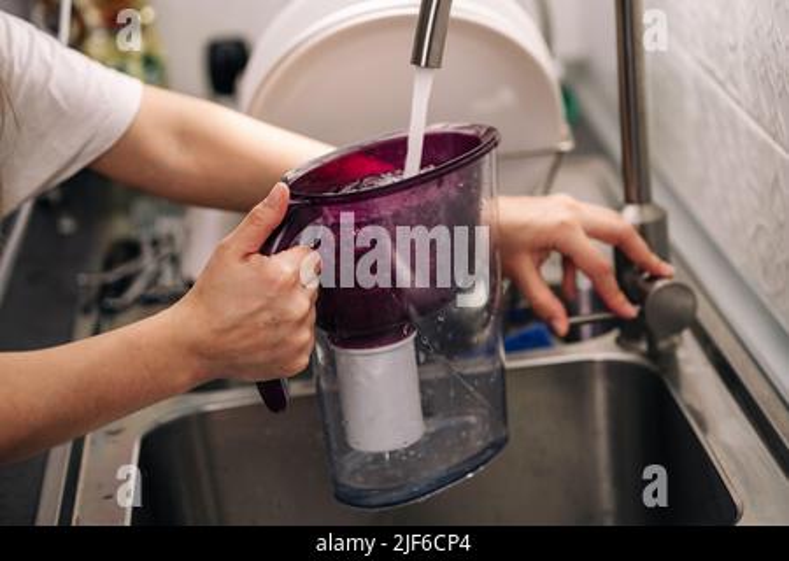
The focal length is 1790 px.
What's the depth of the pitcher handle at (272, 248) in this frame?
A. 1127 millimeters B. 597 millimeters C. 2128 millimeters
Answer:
A
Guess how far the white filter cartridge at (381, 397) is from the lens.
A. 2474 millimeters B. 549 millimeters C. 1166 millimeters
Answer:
C
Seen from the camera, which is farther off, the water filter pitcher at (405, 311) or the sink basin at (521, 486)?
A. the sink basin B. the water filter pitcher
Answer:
A
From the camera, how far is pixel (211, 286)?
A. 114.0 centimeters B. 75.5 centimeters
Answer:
A
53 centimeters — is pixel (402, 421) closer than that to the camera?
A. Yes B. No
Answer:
B
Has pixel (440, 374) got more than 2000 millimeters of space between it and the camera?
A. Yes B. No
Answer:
B
